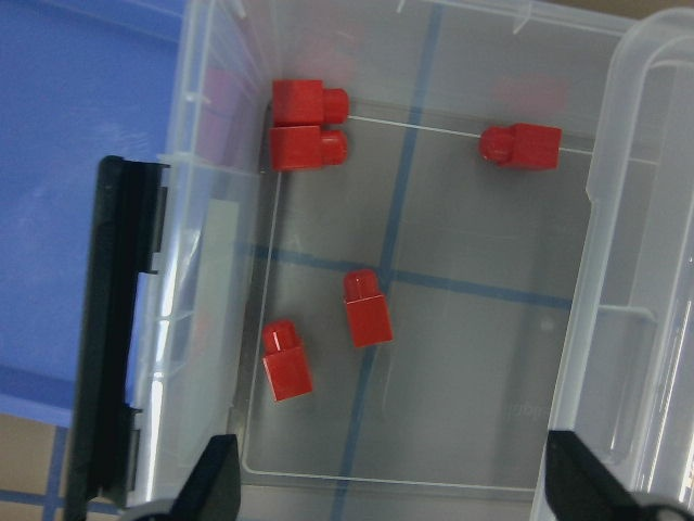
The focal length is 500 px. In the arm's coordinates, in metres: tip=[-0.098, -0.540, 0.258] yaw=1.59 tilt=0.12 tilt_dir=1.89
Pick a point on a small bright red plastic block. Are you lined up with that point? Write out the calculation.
Small bright red plastic block: pixel (364, 301)
Where the gripper would land: (331, 308)
Gap right in the image: about 0.022 m
Gap up in the image: about 0.011 m
Image right, in the arm's axes = (cos(yaw), sin(yaw)) = (cos(1.59), sin(1.59)) = (-0.019, 1.000)
Image up, in the arm's axes = (-sin(yaw), cos(yaw)) = (-1.000, -0.019)
Move = gap right * image right + gap up * image up = 0.022 * (-0.019, 1.000) + 0.011 * (-1.000, -0.019) = (-0.011, 0.022) m
Goal = tip + move = (-0.098, -0.540) + (-0.011, 0.022) = (-0.109, -0.518) m
Length of the move = sqrt((-0.011)^2 + 0.022^2) = 0.025 m
Lined up (within 0.02 m)? 0.025 >= 0.02, so no
